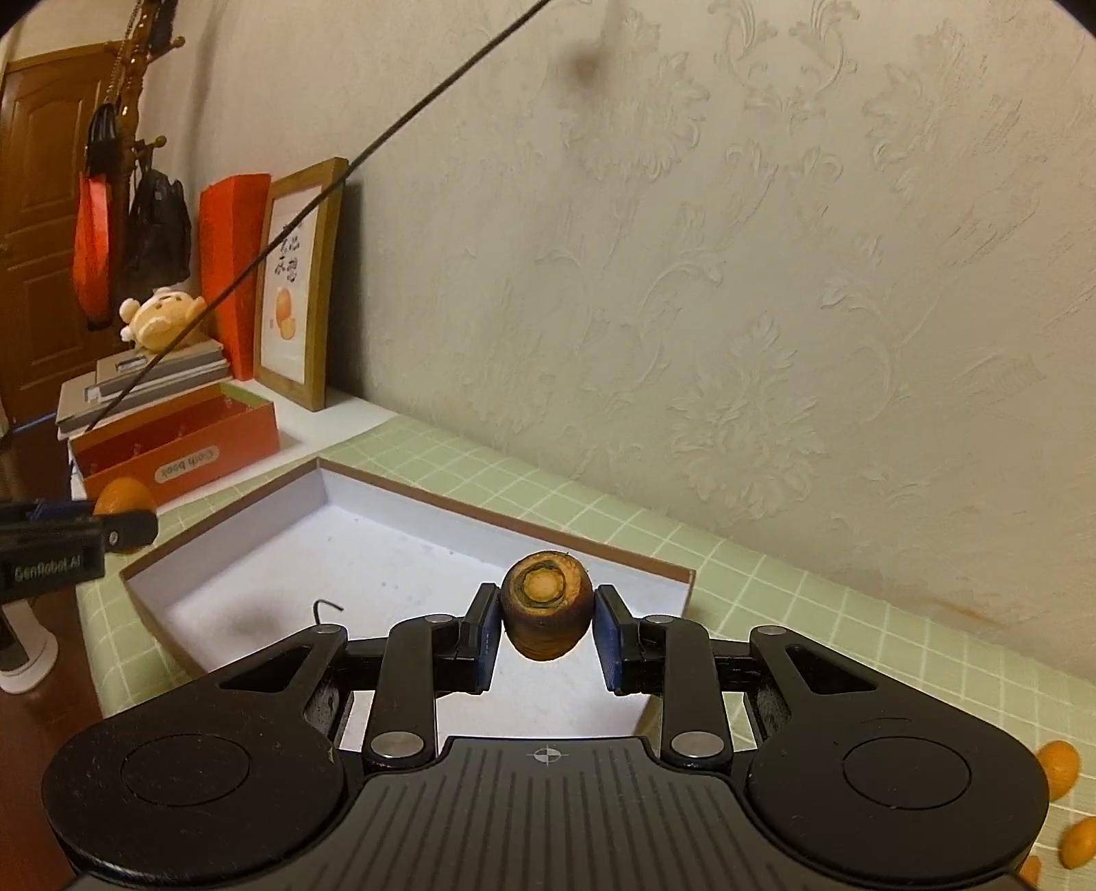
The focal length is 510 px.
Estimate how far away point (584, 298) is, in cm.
45.3
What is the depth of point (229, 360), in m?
0.813
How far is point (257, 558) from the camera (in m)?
0.367
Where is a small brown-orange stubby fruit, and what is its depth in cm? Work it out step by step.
Position in the image: (546, 598)
Edge pixels: (536, 553), (558, 656)
Size in the image = √((558 − 536)² + (656 − 553)²) = 105 px
True size ≈ 3.0 cm
Distance = focal length × true size ÷ size in the image = 510 × 3.0 ÷ 105 = 14.6 cm
